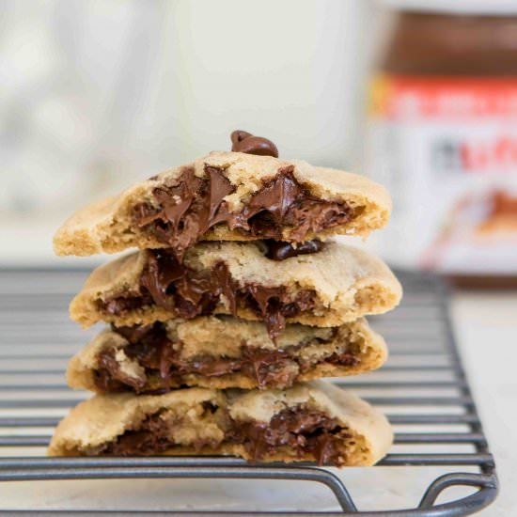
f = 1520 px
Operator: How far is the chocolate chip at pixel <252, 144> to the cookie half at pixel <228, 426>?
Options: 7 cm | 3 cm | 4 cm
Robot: 7 cm
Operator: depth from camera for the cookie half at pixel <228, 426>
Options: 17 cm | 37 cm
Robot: 37 cm
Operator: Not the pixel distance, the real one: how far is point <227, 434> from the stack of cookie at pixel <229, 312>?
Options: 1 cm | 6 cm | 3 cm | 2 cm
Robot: 3 cm
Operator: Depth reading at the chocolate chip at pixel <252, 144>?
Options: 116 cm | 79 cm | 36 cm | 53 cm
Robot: 36 cm
